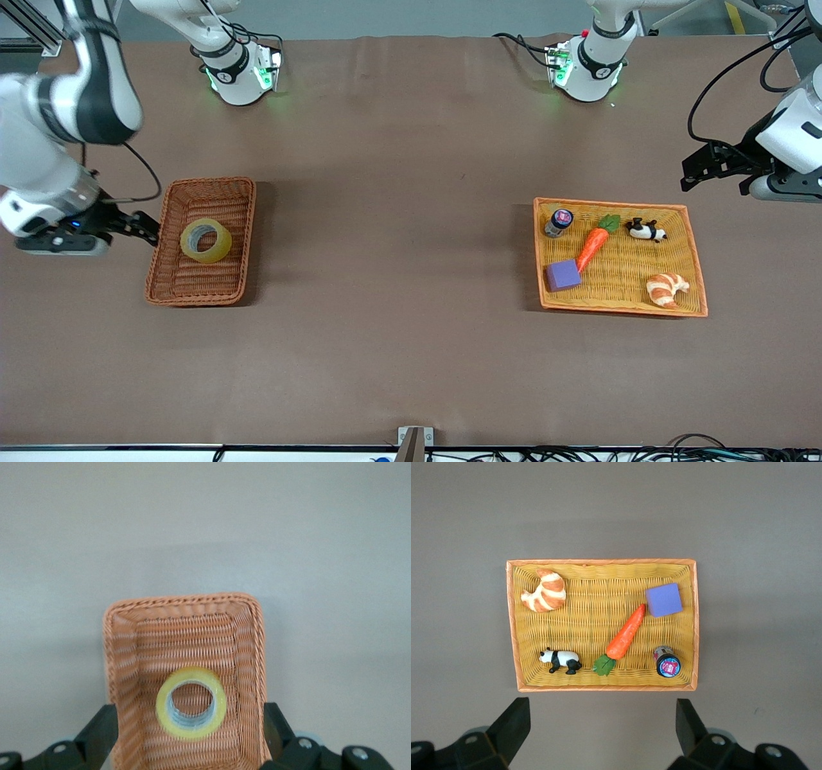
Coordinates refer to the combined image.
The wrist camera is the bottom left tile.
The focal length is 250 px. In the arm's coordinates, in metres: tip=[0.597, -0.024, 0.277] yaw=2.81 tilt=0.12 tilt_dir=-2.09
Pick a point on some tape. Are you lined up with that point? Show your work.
Tape: pixel (192, 731)
Spot straight below the gripper: (196, 650)
Error right in the image ≈ -0.007 m
Error up in the image ≈ -0.127 m
Image right, in the arm's axes = (cos(yaw), sin(yaw)) = (cos(2.81), sin(2.81)) = (-0.946, 0.326)
Image up, in the arm's axes = (-sin(yaw), cos(yaw)) = (-0.326, -0.946)
Move = error right * image right + error up * image up = -0.007 * (-0.946, 0.326) + (-0.127) * (-0.326, -0.946) = (0.048, 0.118) m
New position = tip + move = (0.597, -0.024) + (0.048, 0.118) = (0.645, 0.094) m
Distance to move = sqrt(0.048^2 + 0.118^2) = 0.127 m
Lined up (within 0.02 m)? 0.127 >= 0.02, so no
